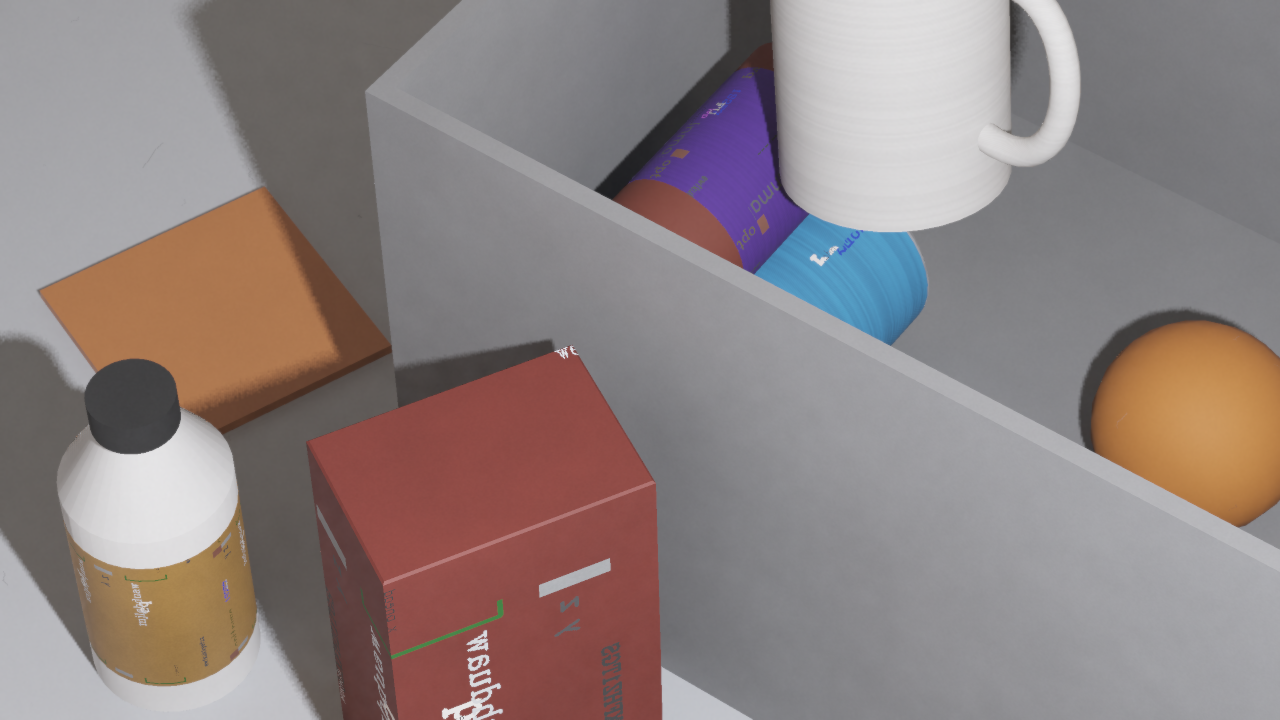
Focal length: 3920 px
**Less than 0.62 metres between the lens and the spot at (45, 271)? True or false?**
false

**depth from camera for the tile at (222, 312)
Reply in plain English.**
The tile at (222, 312) sits about 1.47 metres away.

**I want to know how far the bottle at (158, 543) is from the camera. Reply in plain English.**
It's about 1.29 metres away.

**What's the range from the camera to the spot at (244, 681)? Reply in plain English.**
The depth is 1.36 metres.

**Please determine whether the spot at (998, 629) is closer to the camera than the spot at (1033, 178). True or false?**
true

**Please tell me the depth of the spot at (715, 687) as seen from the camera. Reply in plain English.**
Roughly 1.35 metres from the viewpoint.

